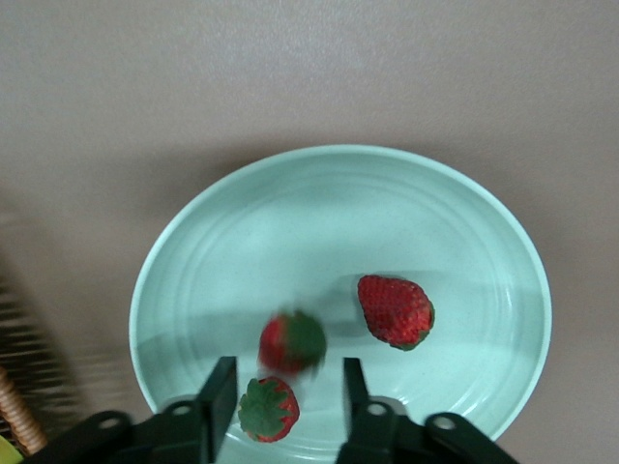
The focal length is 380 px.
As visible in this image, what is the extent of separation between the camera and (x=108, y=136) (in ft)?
0.544

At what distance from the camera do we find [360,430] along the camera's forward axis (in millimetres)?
103

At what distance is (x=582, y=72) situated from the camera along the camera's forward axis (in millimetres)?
160

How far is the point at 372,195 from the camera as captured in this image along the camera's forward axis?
169mm

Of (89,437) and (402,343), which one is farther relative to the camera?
(402,343)

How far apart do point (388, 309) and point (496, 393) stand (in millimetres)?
84

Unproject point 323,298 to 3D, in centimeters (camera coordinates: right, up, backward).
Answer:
(0.6, -3.1, -19.0)

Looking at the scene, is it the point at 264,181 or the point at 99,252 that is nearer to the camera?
the point at 264,181

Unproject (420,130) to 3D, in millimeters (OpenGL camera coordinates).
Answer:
(48, 48, -167)

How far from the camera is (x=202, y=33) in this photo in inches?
6.01

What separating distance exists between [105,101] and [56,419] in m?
0.186

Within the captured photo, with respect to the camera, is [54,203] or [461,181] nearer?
[461,181]

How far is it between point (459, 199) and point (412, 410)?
0.410ft

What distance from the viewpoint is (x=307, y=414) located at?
0.214m

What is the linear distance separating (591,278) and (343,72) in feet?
0.541

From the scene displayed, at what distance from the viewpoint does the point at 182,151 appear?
0.169 meters

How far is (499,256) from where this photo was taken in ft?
0.563
